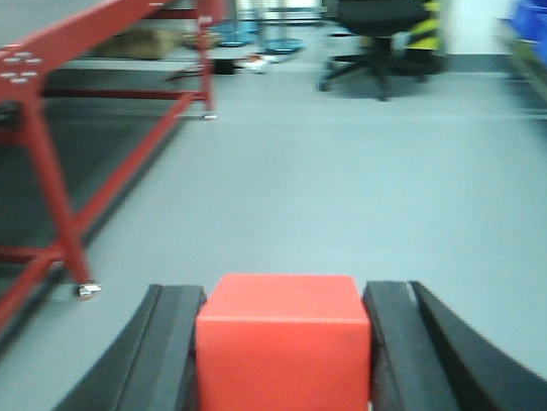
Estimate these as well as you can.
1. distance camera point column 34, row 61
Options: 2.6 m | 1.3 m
1.3 m
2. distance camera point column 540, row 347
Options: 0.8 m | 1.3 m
1.3 m
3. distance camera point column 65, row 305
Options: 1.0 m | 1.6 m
1.6 m
